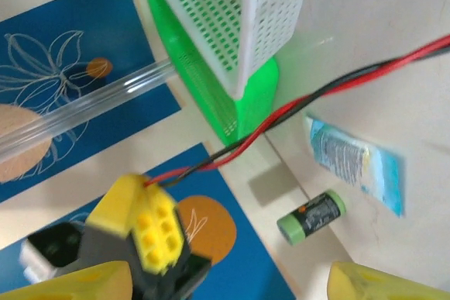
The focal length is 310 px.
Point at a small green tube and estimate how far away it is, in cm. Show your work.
Pixel: (324, 208)
Edge pixels: (282, 235), (340, 198)
Apparent size = sqrt((340 - 282)^2 + (235 - 198)^2) = 69 px
Physical size: about 11.3 cm
Depth = focal length * physical size / apparent size = 310 * 11.3 / 69 = 50.8 cm
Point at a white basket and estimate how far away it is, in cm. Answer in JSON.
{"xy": [259, 19], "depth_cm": 26.1}
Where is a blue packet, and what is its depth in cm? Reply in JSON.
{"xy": [368, 167], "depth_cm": 36.9}
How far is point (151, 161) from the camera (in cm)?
74.8
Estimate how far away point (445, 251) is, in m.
0.334
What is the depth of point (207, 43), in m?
0.417
